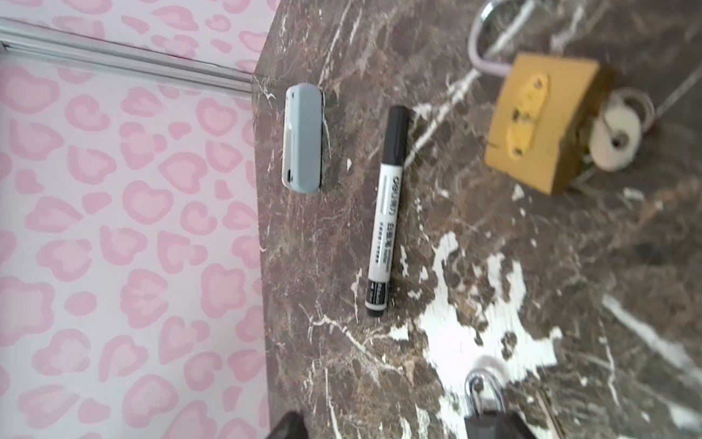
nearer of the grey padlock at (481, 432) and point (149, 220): The grey padlock at (481, 432)
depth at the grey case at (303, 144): 15.1 in
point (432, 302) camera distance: 8.8 in
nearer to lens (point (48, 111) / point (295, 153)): Point (295, 153)
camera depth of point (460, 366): 7.9 in
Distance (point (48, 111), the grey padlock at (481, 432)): 29.6 in
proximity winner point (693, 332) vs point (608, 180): Point (693, 332)
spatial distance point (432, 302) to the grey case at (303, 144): 8.8 in
